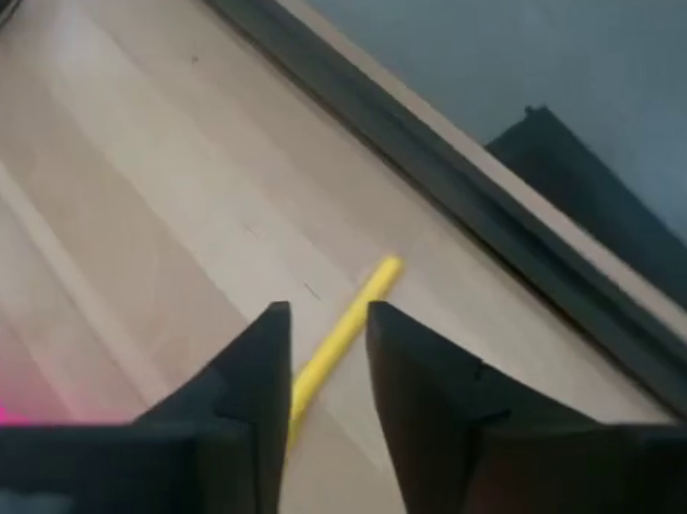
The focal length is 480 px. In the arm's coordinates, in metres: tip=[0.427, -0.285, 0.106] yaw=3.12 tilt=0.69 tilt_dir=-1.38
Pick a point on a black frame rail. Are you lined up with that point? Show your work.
Black frame rail: at (511, 234)
Where the gripper would land if it went straight down: (353, 365)
Gap right in the image ≈ 0.069 m
Gap up in the image ≈ 0.051 m
Image right, in the arm's axes = (cos(yaw), sin(yaw)) = (cos(3.12), sin(3.12)) = (-1.000, 0.022)
Image up, in the arm's axes = (-sin(yaw), cos(yaw)) = (-0.022, -1.000)
Move = gap right · image right + gap up · image up = 0.069 · (-1.000, 0.022) + 0.051 · (-0.022, -1.000) = (-0.070, -0.049) m
Target = tip + move = (0.427, -0.285) + (-0.070, -0.049) = (0.357, -0.334) m
Distance to move = √((-0.070)² + (-0.049)²) = 0.085 m
Lined up (within 0.02 m)? 0.085 ≥ 0.02, so no
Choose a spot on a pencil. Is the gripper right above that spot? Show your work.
Pencil: at (352, 312)
Where the gripper would land if it went straight down: (353, 365)
Gap right in the image ≈ 0.001 m
Gap up in the image ≈ 0.022 m
Image right, in the arm's axes = (cos(yaw), sin(yaw)) = (cos(3.12), sin(3.12)) = (-1.000, 0.022)
Image up, in the arm's axes = (-sin(yaw), cos(yaw)) = (-0.022, -1.000)
Move = gap right · image right + gap up · image up = 0.001 · (-1.000, 0.022) + 0.022 · (-0.022, -1.000) = (-0.001, -0.022) m
Target = tip + move = (0.427, -0.285) + (-0.001, -0.022) = (0.426, -0.307) m
Distance to move = √((-0.001)² + (-0.022)²) = 0.022 m
Lined up (within 0.02 m)? 0.022 ≥ 0.02, so no
